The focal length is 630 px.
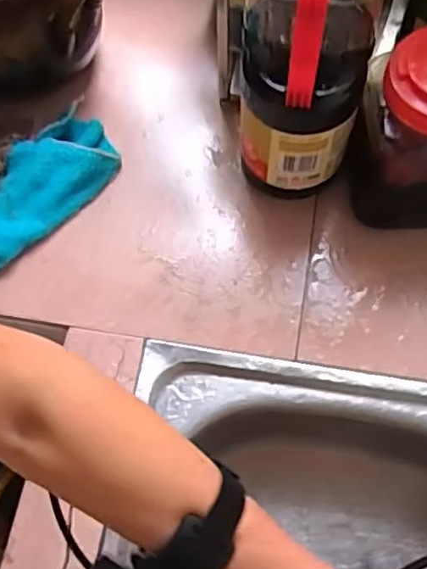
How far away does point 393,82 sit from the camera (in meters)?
0.52

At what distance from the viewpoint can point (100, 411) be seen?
13.23 inches

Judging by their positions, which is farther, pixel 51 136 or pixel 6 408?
pixel 51 136

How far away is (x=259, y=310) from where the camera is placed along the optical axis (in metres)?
0.60

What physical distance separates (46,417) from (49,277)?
0.32 meters

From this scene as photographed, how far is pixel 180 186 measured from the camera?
26.39 inches

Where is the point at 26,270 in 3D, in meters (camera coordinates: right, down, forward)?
(-0.183, -0.012, 0.622)

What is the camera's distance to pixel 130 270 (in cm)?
62.8

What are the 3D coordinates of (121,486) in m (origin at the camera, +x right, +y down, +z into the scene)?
(-0.050, 0.110, 0.338)

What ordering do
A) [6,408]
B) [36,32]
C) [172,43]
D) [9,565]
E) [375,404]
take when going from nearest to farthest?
[6,408]
[9,565]
[375,404]
[36,32]
[172,43]

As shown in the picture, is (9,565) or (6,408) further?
(9,565)

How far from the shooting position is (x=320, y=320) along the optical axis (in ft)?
1.95

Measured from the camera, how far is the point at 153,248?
638mm

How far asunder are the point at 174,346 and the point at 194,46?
1.231 feet

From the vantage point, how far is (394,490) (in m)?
0.60

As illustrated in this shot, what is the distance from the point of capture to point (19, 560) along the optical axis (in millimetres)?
516

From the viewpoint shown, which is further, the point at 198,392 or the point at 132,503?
the point at 198,392

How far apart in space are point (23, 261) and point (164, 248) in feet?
0.46

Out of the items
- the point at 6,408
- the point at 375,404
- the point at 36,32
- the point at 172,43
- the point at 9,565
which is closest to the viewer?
the point at 6,408

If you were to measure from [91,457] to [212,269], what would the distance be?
0.32m

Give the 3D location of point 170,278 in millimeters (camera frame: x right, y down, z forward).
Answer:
(-42, -5, 622)

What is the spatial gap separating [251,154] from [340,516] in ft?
1.23

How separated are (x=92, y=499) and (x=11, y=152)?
42.7cm
